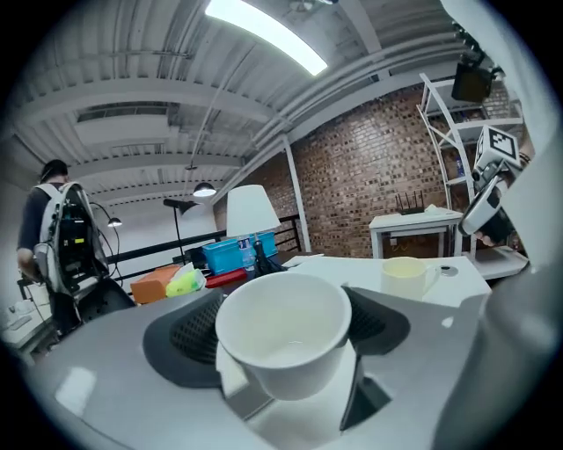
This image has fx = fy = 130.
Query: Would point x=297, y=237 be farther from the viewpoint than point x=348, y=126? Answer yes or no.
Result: Yes
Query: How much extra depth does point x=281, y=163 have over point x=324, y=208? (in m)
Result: 0.49
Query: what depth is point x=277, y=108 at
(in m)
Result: 2.02
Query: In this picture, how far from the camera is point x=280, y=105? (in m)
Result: 1.94
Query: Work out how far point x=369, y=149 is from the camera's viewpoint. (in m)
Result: 1.48
